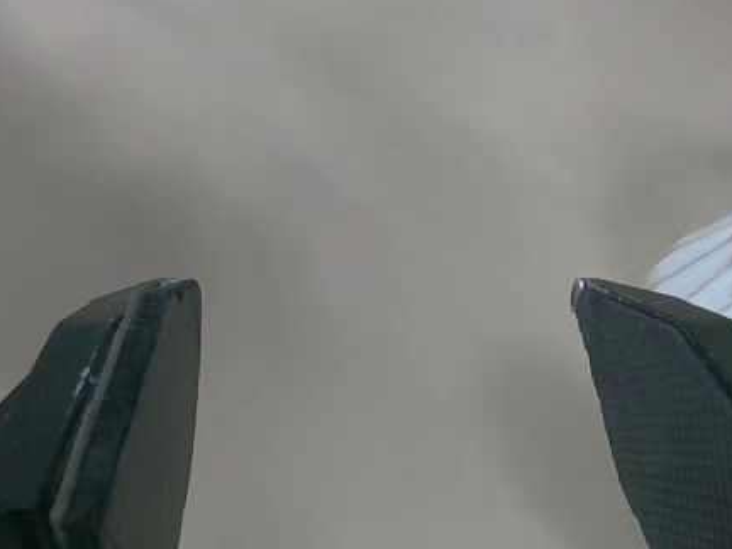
Please compute the straight-line distance between the spot at pixel (658,421) and the spot at pixel (614,365). Give it in millimetres. 14
Please compute the straight-line distance between the spot at pixel (661,348) and the spot at pixel (70,409). Give it in millimetres. 66
Please compute the straight-line distance between the spot at pixel (641,251) and the spot at pixel (717,395). Give it in millimetres. 109
